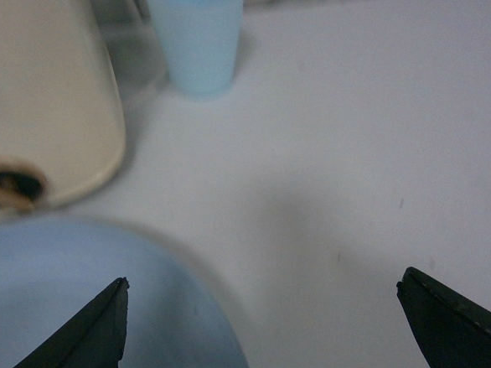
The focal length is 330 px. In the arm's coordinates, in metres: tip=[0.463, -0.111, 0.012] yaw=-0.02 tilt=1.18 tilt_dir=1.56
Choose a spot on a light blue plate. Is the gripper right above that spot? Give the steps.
Light blue plate: pixel (26, 274)
Where the gripper would land: (241, 341)
Error right in the image ≈ -0.123 m
Error up in the image ≈ 0.040 m
Image right, in the arm's axes = (cos(yaw), sin(yaw)) = (cos(-0.02), sin(-0.02)) = (1.000, -0.020)
Image up, in the arm's axes = (-sin(yaw), cos(yaw)) = (0.020, 1.000)
Move = error right × image right + error up × image up = -0.123 × (1.000, -0.020) + 0.040 × (0.020, 1.000) = (-0.122, 0.042) m
New position = tip + move = (0.463, -0.111) + (-0.122, 0.042) = (0.341, -0.069) m
Length of the move = √((-0.122)² + 0.042²) = 0.129 m
Lined up (within 0.02 m)? 0.129 ≥ 0.02, so no
